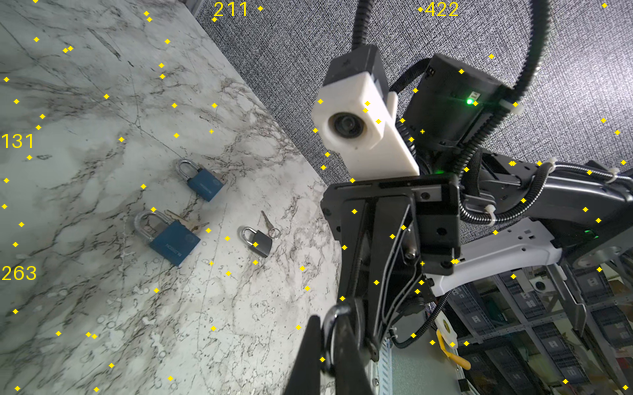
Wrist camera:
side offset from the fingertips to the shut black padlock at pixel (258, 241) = left: 9.7 cm
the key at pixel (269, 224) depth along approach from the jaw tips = 26.4 cm
